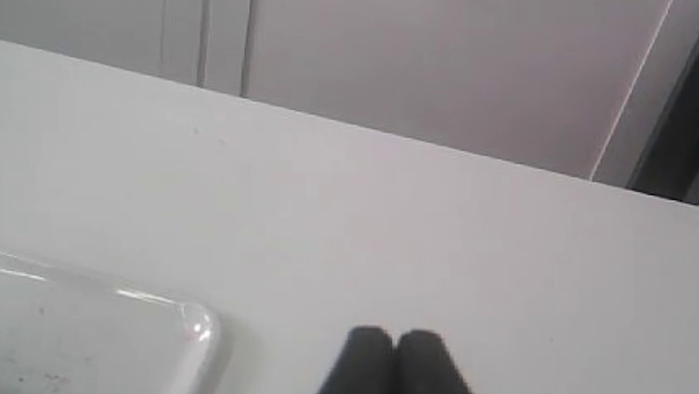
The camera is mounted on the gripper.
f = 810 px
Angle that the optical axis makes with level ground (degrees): 38 degrees
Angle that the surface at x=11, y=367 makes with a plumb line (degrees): 89 degrees
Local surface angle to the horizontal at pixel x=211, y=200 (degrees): 0 degrees
